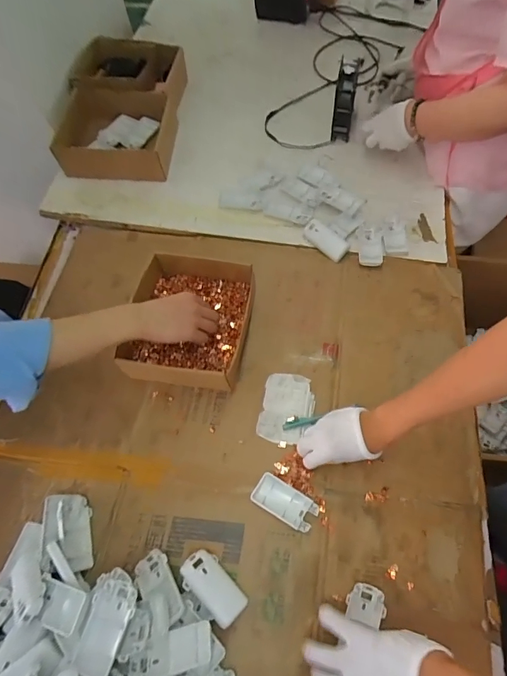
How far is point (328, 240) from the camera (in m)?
0.775
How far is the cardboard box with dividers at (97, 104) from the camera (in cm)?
86.7
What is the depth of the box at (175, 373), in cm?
67.5
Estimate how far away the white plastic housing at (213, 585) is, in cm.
53.0
